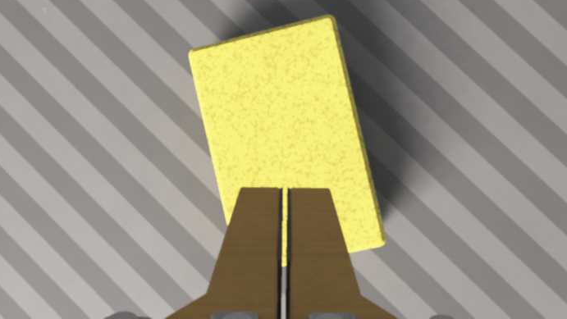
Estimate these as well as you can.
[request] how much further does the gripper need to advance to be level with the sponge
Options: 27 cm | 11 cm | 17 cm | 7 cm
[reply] 11 cm
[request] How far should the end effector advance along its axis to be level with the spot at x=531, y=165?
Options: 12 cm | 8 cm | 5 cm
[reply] 12 cm
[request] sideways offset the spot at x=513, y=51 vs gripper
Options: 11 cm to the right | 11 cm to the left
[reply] 11 cm to the right
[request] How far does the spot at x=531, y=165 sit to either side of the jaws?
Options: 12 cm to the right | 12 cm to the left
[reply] 12 cm to the right
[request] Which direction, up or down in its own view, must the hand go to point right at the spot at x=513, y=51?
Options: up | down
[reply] up
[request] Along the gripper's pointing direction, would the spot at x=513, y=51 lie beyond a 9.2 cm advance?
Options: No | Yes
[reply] Yes
